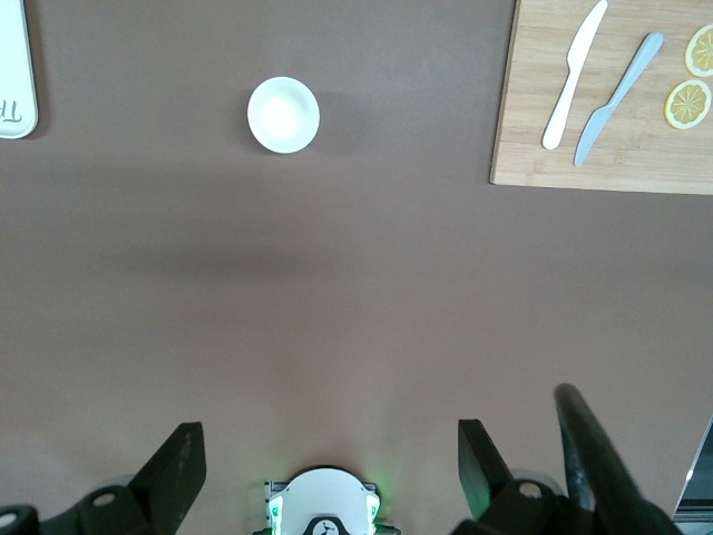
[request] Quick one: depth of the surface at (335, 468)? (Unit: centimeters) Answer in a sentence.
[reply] The distance from the camera to the surface at (335, 468) is 72.2 centimeters.
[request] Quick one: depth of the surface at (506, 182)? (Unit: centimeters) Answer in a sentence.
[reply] The distance from the camera to the surface at (506, 182) is 57.2 centimeters.
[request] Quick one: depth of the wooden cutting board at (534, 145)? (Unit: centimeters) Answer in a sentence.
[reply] The distance from the camera to the wooden cutting board at (534, 145) is 55.6 centimeters.
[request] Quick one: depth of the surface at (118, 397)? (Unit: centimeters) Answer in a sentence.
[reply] The distance from the camera to the surface at (118, 397) is 64.6 centimeters.
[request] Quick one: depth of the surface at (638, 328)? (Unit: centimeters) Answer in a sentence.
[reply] The distance from the camera to the surface at (638, 328) is 67.2 centimeters.
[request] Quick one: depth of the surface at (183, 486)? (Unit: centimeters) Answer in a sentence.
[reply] The distance from the camera to the surface at (183, 486) is 13.0 centimeters.
